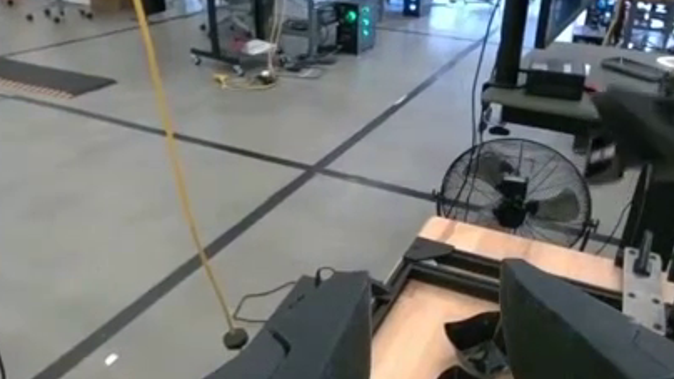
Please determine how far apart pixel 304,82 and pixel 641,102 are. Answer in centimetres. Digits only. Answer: 396
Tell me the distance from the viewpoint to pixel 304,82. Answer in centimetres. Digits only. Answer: 428
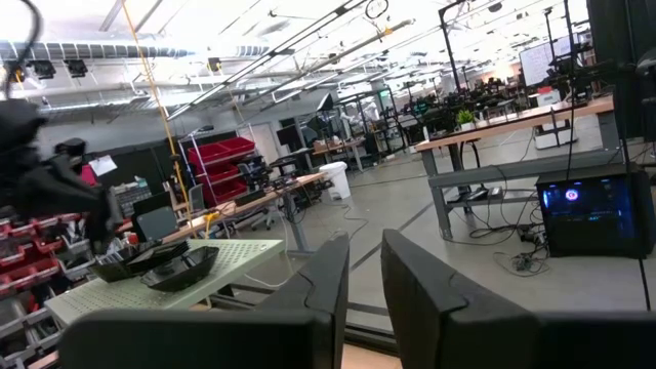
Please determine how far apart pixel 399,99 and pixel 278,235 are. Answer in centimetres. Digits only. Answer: 281
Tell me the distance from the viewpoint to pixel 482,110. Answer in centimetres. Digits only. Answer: 239
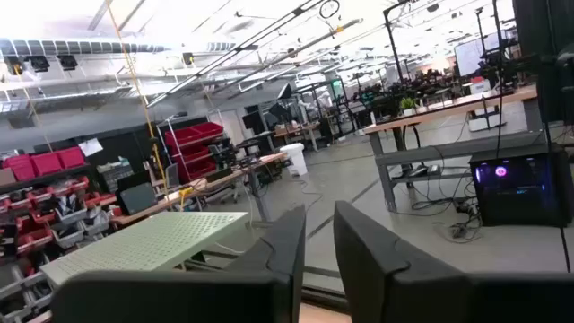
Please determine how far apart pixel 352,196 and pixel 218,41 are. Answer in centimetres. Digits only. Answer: 298
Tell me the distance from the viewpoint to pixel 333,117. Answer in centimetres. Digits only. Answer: 521
